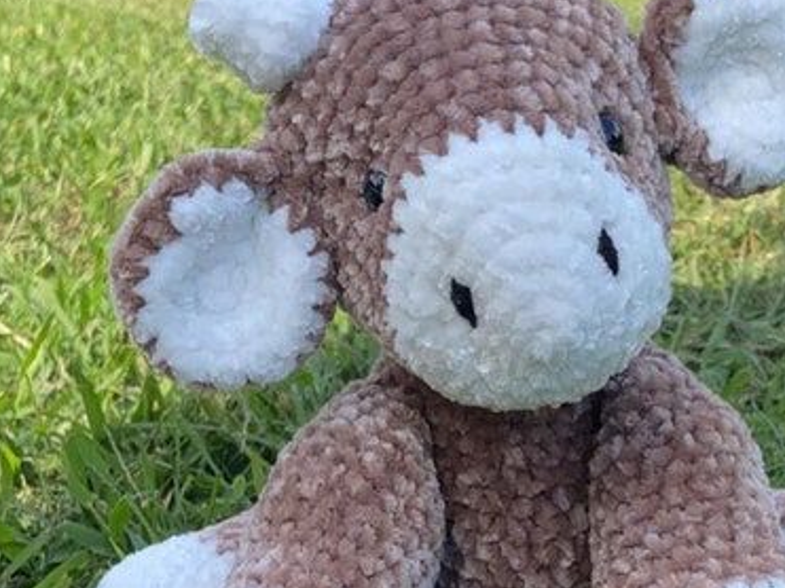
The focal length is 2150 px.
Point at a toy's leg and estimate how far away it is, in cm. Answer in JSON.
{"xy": [699, 586], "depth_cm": 64.9}
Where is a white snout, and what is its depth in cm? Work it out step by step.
Position in the image: (523, 269)
Opposite edges: (460, 402), (585, 134)
Apparent span = √((585 − 460)² + (402 − 134)²) = 296 px
Real span ≈ 8.3 cm
Distance from the camera = focal length × real span ÷ apparent span = 2150 × 8.3 ÷ 296 = 60.3 cm
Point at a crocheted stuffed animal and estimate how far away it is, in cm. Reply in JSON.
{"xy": [498, 373], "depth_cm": 61.9}
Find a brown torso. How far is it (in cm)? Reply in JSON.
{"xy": [513, 521], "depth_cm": 69.0}
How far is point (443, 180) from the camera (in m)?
0.603
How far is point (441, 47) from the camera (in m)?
0.626
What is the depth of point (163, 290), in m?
0.665
